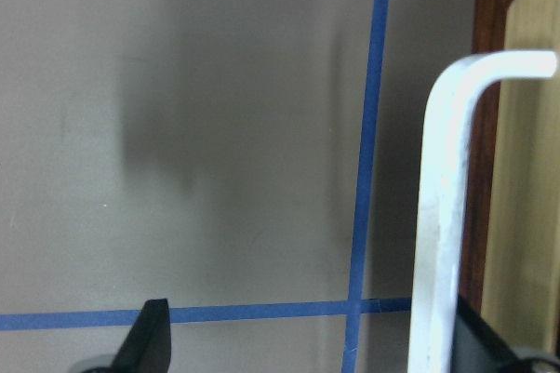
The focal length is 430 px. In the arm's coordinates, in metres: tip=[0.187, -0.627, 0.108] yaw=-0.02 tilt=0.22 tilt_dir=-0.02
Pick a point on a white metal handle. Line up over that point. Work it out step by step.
White metal handle: at (441, 206)
Going straight down, the gripper lands at: (246, 224)
Gap right in the picture ~ 0.033 m
Gap up in the picture ~ 0.044 m
Picture right, in the arm's axes = (cos(yaw), sin(yaw)) = (cos(-0.02), sin(-0.02)) = (1.000, -0.020)
Picture up, in the arm's axes = (-sin(yaw), cos(yaw)) = (0.020, 1.000)
Move = gap right * picture right + gap up * picture up = 0.033 * (1.000, -0.020) + 0.044 * (0.020, 1.000) = (0.034, 0.043) m
Goal = tip + move = (0.187, -0.627) + (0.034, 0.043) = (0.221, -0.584) m
Distance to move = sqrt(0.034**2 + 0.043**2) = 0.055 m
Lined up already (within 0.02 m)? 0.055 >= 0.02, so no
